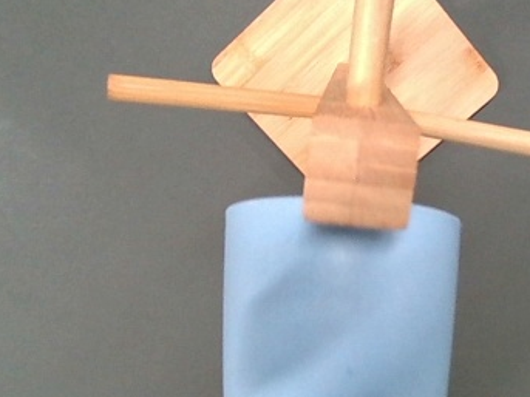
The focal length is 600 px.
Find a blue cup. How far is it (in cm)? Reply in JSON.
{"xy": [339, 314], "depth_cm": 15.7}
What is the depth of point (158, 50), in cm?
45.6
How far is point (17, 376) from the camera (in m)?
0.532
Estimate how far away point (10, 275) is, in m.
0.506
